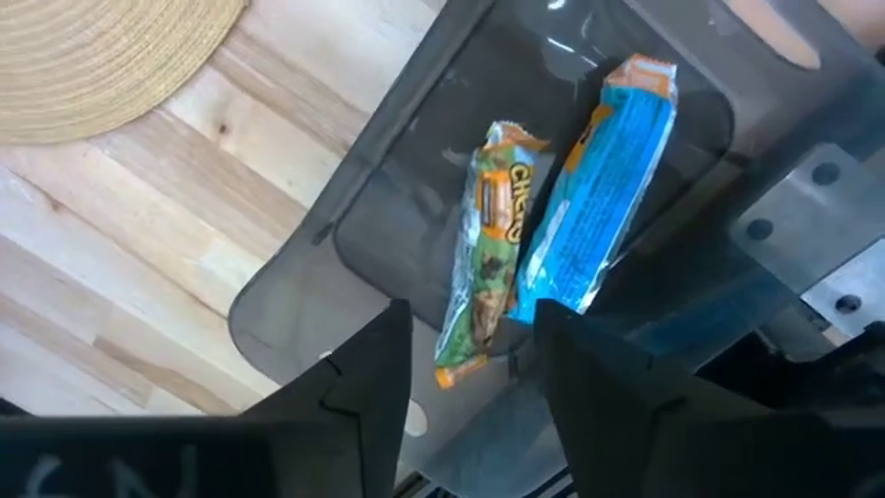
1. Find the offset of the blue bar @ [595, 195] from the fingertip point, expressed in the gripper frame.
Right: 51 mm, up: 12 mm, forward: 77 mm
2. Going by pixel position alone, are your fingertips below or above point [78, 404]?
Above
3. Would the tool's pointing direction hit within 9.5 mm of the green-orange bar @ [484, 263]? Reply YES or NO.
NO
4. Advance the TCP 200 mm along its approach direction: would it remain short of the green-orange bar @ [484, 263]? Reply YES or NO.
NO
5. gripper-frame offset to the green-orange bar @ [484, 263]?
Right: 9 mm, down: 20 mm, forward: 84 mm
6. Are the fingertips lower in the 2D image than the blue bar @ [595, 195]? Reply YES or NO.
YES
